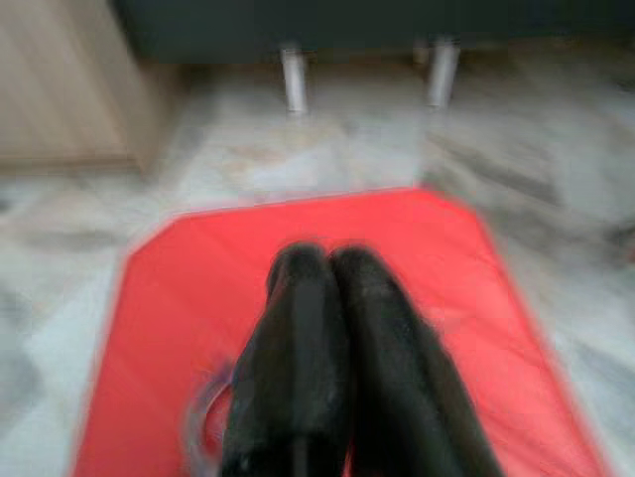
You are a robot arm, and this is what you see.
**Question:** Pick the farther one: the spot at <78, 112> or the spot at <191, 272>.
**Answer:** Between the spot at <191, 272> and the spot at <78, 112>, the one that lies farther from the camera is the spot at <78, 112>.

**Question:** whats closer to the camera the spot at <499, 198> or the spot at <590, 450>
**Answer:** In this photo, of the spot at <499, 198> and the spot at <590, 450>, the one closer to the camera is the spot at <590, 450>.

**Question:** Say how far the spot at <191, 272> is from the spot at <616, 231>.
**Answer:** The spot at <191, 272> and the spot at <616, 231> sit about 93.0 cm from each other.

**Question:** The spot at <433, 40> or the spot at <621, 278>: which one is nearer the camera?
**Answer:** Of the spot at <433, 40> and the spot at <621, 278>, the shallower in depth is the spot at <621, 278>.

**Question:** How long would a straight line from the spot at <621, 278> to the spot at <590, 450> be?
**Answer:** The real-world distance between the spot at <621, 278> and the spot at <590, 450> is approximately 76.2 cm.

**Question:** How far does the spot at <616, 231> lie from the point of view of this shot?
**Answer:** Judging by eye, the spot at <616, 231> is 85.1 cm from the camera.

